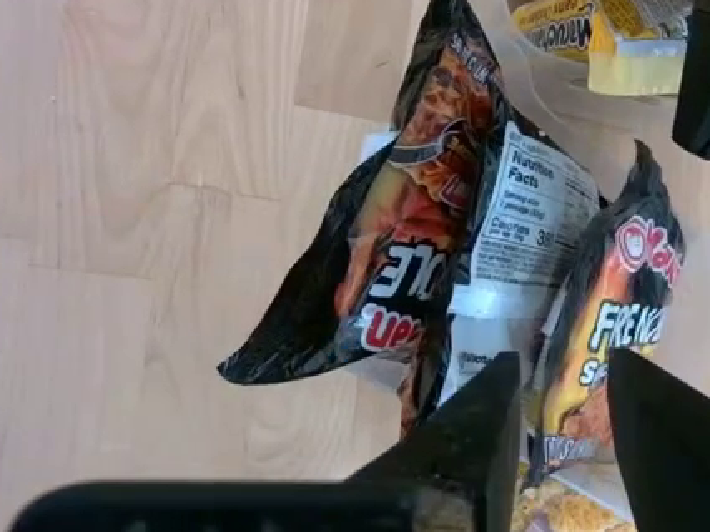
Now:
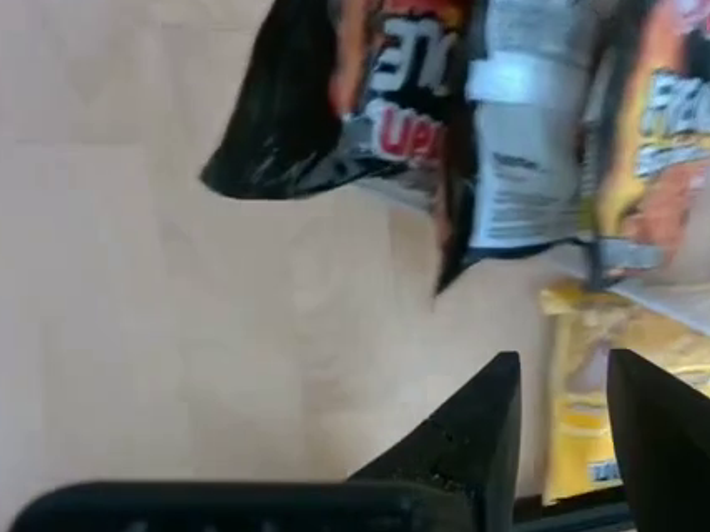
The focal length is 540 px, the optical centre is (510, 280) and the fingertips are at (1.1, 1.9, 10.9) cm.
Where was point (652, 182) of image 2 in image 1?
[594, 388]
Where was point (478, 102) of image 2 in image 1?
[453, 315]
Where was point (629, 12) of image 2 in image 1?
[587, 248]
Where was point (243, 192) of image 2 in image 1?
[247, 379]
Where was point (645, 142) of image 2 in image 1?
[591, 356]
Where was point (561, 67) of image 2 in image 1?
[527, 288]
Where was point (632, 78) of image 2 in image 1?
[585, 304]
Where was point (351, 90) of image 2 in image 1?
[352, 296]
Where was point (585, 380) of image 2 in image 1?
out of view
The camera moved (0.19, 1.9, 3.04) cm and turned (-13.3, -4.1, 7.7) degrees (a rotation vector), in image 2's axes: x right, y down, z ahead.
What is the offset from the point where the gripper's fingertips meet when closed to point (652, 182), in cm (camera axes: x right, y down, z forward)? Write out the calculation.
In image 1: (594, 388)
Lens distortion: small
Corrected for the turn = (594, 388) rotated by (13.3, 4.1, -7.7) degrees = (638, 247)
Shift in y = 247 - 182 = 65 px
Pixels from centre = 247 - 280 = -33 px
Depth = (focal length · move down - pixels from centre · move ahead) / shift = (540 · 1.9 - (-33) · 3.04) / 65 = (1026 - (-100.32)) / 65 = 1126.32 / 65 = 17.3 cm
Right of the camera = (x - centre x) · depth / focal length = (652 - 510) · 17.3 / 540 = 4.5 cm
Down from the camera = (y - centre y) · depth / focal length = (182 - 280) · 17.3 / 540 = -3.1 cm
From the fingertips = (right, down, depth) - fingertips = (4.5, -3.1, 17.3) - (1.1, 1.9, 10.9) = (3.4, -5.0, 6.4) cm
Between the fingers? no
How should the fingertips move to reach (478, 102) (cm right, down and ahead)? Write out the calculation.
In image 1: (453, 315)
Lens distortion: small
Corrected for the turn = (453, 315) rotated by (13.3, 4.1, -7.7) degrees = (488, 194)
Shift in y = 194 - 102 = 92 px
Pixels from centre = 194 - 280 = -86 px
Depth = (focal length · move down - pixels from centre · move ahead) / shift = (540 · 1.9 - (-86) · 3.04) / 92 = (1026 - (-261.44)) / 92 = 1287.44 / 92 = 14.0 cm
Right of the camera = (x - centre x) · depth / focal length = (478 - 510) · 14.0 / 540 = -0.8 cm
Down from the camera = (y - centre y) · depth / focal length = (102 - 280) · 14.0 / 540 = -4.6 cm
From the fingertips = (right, down, depth) - fingertips = (-0.8, -4.6, 14.0) - (1.1, 1.9, 10.9) = (-1.9, -6.5, 3.1) cm
Between the fingers? no
